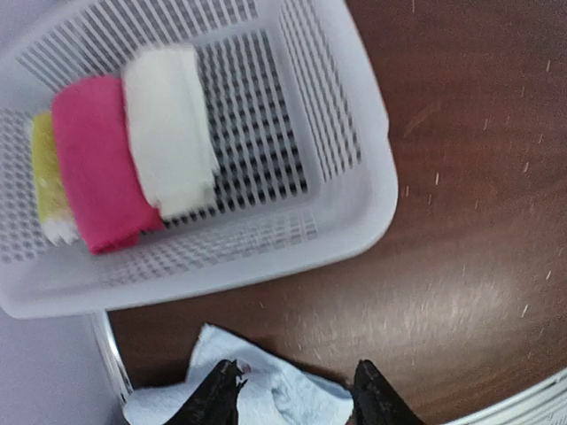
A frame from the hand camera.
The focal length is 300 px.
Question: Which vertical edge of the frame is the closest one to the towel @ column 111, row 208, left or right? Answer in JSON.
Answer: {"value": "left"}

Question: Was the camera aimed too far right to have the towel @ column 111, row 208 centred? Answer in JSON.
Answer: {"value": "yes"}

